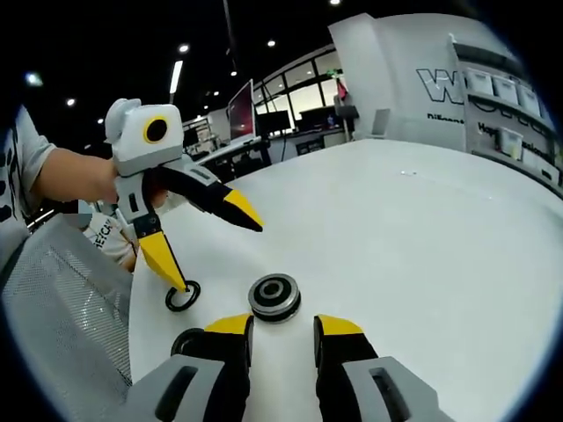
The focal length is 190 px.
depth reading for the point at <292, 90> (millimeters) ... 3410
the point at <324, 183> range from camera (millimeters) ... 393
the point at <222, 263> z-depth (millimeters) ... 221
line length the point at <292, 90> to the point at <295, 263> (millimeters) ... 4448
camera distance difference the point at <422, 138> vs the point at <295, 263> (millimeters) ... 1250
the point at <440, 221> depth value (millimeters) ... 191
